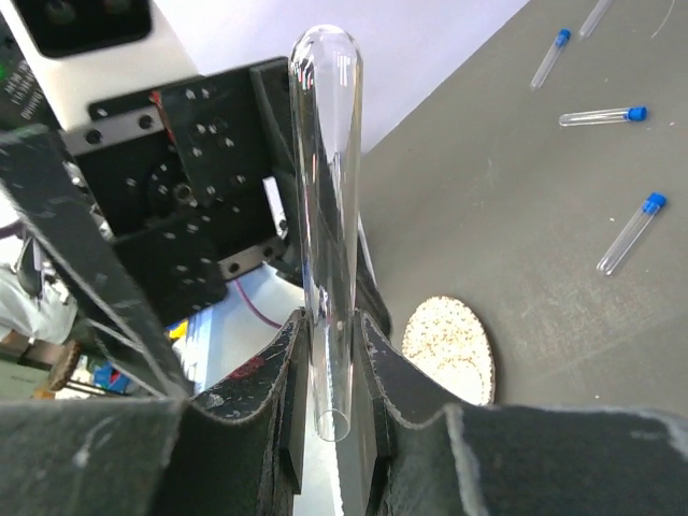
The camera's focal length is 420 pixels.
distance from camera to the point at (x=110, y=319): 0.164 m
3D distance between the point at (x=272, y=174) and the point at (x=370, y=151): 0.610 m
direct distance the point at (x=469, y=225)–the point at (x=208, y=280): 0.404 m
the point at (x=469, y=225) depth (from camera): 0.533 m
